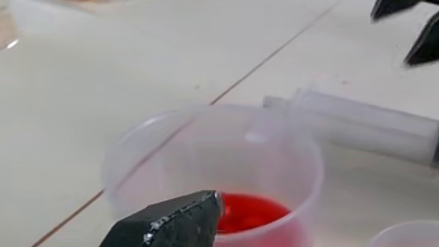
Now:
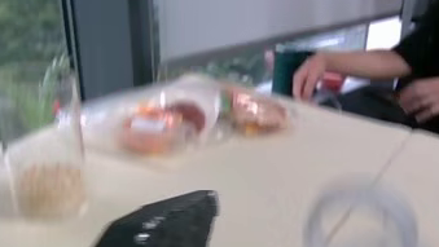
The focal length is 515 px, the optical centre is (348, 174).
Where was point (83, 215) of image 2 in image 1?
[12, 50]
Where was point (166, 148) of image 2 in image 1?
out of view
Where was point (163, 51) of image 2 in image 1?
out of view
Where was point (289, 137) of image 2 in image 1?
out of view
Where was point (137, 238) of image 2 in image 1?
on the gripper
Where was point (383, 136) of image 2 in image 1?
out of view
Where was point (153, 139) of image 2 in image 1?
out of view
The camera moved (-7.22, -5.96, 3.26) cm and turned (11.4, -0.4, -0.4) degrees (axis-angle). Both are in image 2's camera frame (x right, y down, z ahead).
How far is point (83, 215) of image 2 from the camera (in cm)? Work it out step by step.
Match in image 1: (12, 50)
Lens distortion: too large to triangulate
Estimated depth ≈ 45.5 cm
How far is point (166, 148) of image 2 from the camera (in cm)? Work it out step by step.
Match in image 1: out of view, so can't triangulate
Estimated depth ≈ 54.9 cm
